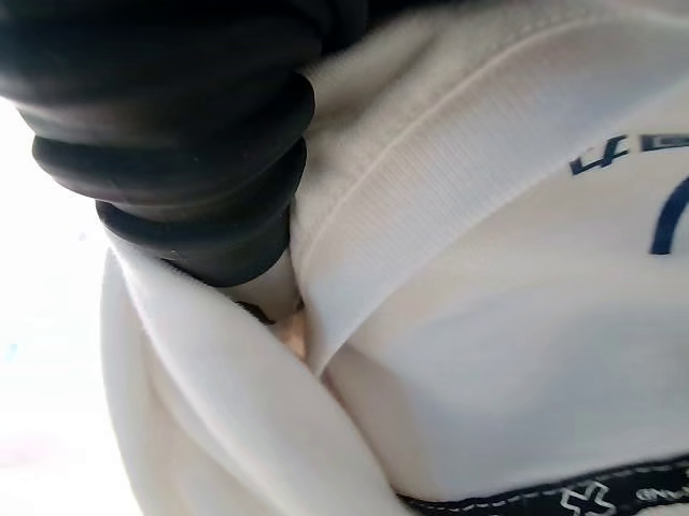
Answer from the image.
Along the viewing direction, how far away is pixel (303, 410)? Report lengths in m. Answer in JSON. Answer: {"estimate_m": 0.086}
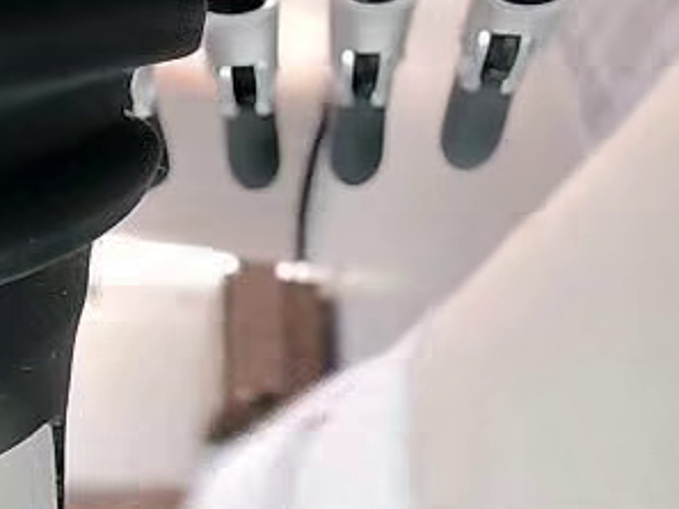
Along the viewing direction, how far away is pixel (85, 124)? Report lengths in m. Answer in JSON. Answer: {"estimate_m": 0.062}
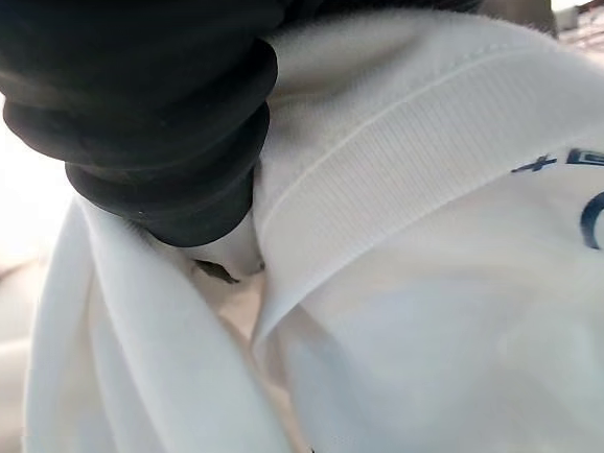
Along the viewing direction, how far away is pixel (363, 144)? Report lengths in m. Answer in JSON. Answer: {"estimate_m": 0.069}
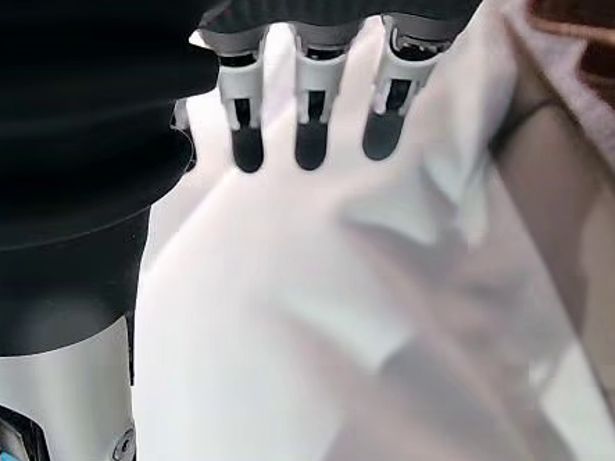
Along the viewing direction, how far away is pixel (281, 436)? Report lengths in m. Answer in JSON. Answer: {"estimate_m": 0.277}
